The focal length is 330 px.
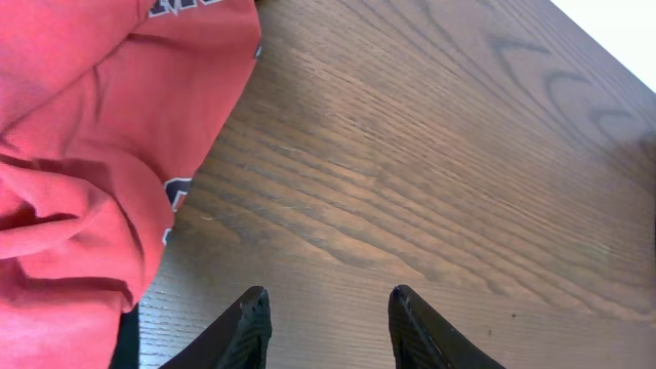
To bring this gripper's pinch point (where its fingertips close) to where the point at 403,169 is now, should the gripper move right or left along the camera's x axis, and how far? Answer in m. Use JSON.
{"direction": "right", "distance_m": 0.062}

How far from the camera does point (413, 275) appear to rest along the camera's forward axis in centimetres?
28.0

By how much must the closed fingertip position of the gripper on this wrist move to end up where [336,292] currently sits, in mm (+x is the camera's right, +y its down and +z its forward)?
(5, 46, 151)

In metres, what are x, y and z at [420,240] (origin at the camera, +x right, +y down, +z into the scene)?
(0.077, 0.048, 0.285)

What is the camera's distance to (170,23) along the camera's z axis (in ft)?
0.58

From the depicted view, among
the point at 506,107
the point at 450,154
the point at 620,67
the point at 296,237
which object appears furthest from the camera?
the point at 620,67

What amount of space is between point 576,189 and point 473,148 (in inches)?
7.26

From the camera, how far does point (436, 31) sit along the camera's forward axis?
1.011 ft

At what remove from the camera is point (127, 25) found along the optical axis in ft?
0.51

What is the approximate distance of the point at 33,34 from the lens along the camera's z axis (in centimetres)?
13.1

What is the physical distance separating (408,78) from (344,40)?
0.07 m

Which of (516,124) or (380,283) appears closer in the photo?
(380,283)

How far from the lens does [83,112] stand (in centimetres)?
15.0

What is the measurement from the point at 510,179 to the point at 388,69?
179 mm

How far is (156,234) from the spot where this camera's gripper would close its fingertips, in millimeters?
133

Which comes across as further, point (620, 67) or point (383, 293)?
point (620, 67)

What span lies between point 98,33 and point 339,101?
156 millimetres

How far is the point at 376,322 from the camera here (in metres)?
0.26

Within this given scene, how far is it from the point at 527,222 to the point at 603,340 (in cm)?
20.7

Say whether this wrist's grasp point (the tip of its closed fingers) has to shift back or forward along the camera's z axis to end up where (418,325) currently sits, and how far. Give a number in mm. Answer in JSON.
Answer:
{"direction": "back", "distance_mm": 25}

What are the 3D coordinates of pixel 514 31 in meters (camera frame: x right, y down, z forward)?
(0.201, -0.168, 0.361)

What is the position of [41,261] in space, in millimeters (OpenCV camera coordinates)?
(-125, 33, 142)

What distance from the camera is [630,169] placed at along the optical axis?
0.47 meters

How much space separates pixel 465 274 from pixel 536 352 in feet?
0.45

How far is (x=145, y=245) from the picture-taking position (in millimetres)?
182

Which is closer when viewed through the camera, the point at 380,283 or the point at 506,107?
the point at 380,283

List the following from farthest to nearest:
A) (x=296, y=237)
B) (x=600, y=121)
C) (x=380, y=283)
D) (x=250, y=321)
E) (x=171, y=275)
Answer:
1. (x=600, y=121)
2. (x=380, y=283)
3. (x=296, y=237)
4. (x=171, y=275)
5. (x=250, y=321)
